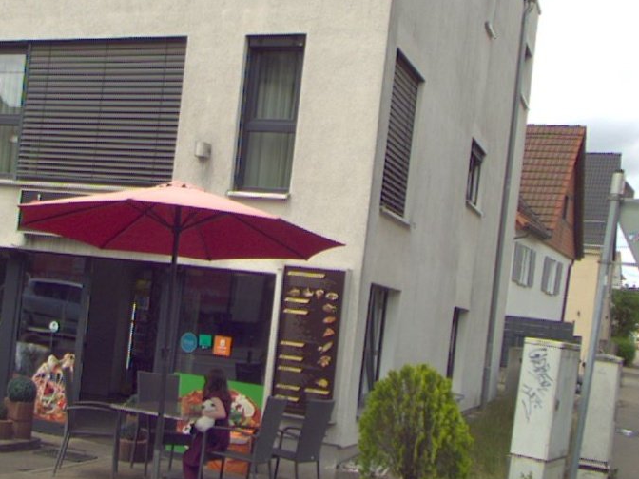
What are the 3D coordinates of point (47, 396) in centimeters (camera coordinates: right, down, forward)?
(-329, 182, 1095)

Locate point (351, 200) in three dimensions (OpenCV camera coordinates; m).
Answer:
(0.30, -0.37, 9.73)

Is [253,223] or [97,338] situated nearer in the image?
[253,223]

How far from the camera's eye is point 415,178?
11385 millimetres

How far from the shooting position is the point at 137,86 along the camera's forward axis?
10731 mm

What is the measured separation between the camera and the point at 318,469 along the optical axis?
954 cm

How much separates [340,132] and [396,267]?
1866 millimetres

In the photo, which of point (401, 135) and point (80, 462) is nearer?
point (80, 462)

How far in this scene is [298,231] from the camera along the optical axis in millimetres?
7951

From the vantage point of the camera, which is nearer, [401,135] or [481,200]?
[401,135]

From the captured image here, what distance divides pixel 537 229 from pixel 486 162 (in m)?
15.0

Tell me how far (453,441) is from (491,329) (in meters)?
11.4

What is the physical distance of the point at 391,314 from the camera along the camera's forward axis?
37.2 ft

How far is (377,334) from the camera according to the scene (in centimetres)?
1135

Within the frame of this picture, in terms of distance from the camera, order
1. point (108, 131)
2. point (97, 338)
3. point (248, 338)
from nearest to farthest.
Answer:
1. point (108, 131)
2. point (97, 338)
3. point (248, 338)

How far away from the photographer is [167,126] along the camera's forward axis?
1060 cm

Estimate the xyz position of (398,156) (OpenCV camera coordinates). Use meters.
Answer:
(0.88, -0.90, 11.05)

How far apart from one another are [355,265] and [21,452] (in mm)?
4074

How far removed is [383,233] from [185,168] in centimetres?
226

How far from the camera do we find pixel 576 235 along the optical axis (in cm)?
3773

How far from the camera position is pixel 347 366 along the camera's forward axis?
31.3 feet

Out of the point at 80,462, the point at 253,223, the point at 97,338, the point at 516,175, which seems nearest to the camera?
the point at 253,223

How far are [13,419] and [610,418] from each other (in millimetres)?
6504
